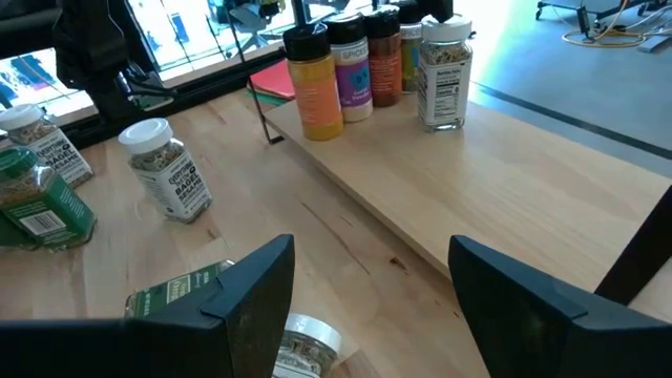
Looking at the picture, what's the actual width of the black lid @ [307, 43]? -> around 1.5 inches
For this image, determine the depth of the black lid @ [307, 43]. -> around 12.2 inches
